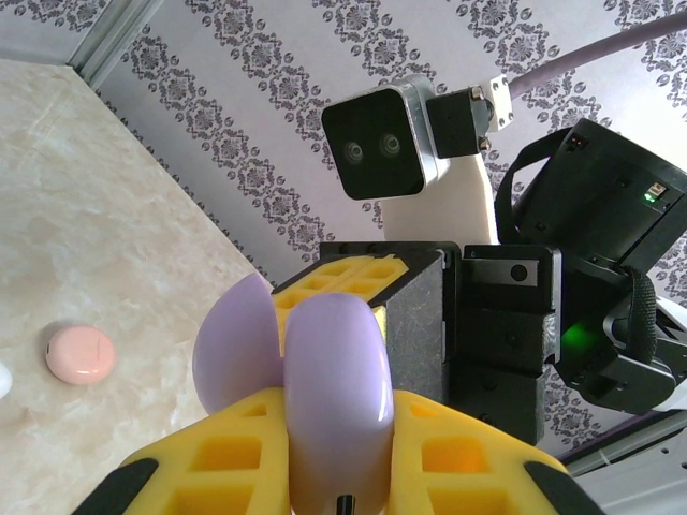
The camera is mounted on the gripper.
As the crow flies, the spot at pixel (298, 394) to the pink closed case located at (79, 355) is 31.2 cm.
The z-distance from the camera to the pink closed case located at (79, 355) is 31.6 cm.
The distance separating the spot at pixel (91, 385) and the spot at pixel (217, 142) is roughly 43.9 cm.
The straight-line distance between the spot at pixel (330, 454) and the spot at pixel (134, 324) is 38.3 cm.
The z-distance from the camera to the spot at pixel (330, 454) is 6.9 cm.
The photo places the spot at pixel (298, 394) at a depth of 7.2 cm.
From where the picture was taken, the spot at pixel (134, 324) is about 39.9 cm away.
